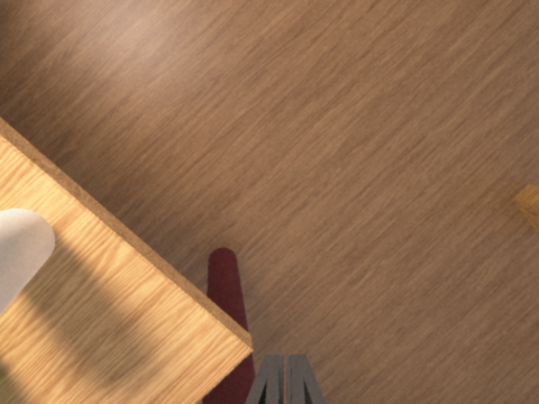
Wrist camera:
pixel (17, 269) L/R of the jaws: left
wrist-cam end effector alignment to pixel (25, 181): left 18cm; up 0cm
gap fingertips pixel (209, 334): 24cm
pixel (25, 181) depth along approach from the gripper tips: 18cm
